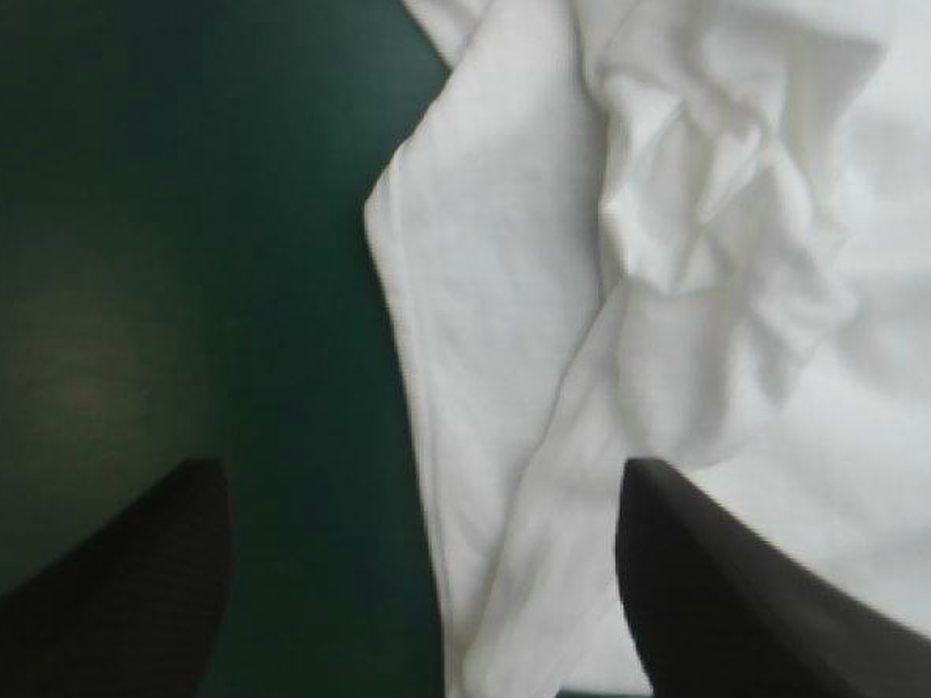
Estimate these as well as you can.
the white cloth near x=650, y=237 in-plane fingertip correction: 2.2 in to the right / 0.8 in up
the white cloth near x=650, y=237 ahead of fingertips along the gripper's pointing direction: 3.5 in
